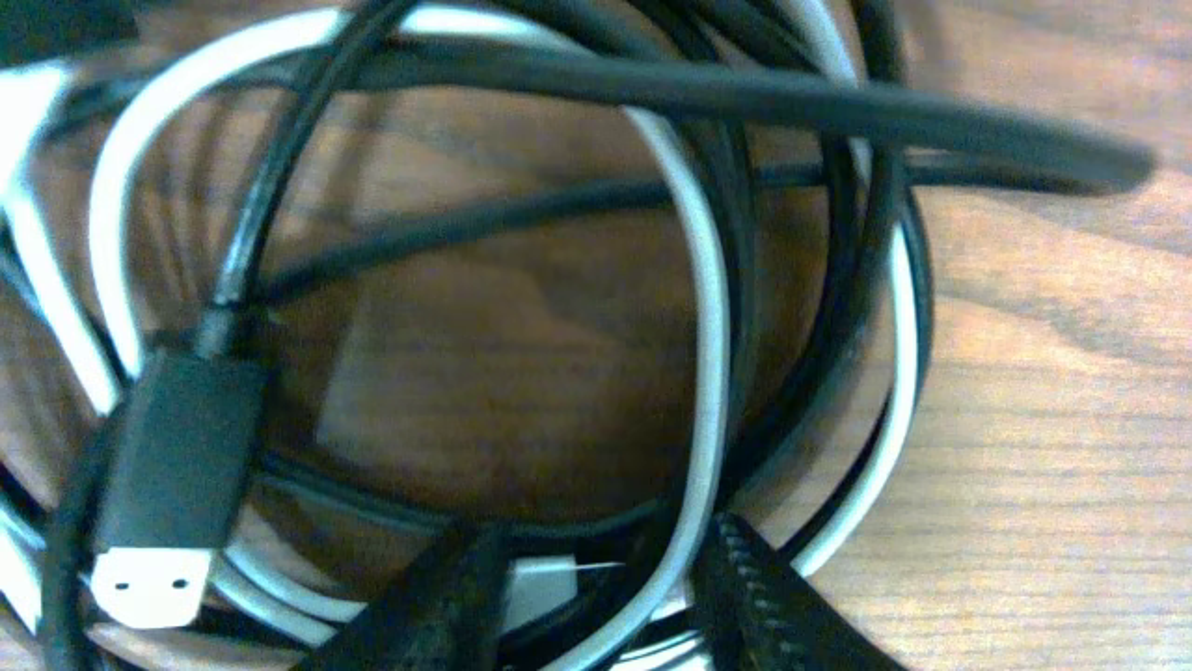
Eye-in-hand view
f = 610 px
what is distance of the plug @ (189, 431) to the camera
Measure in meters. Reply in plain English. 0.071 meters from the camera.
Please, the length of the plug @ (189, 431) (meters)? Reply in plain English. It measures roughly 0.032 meters.
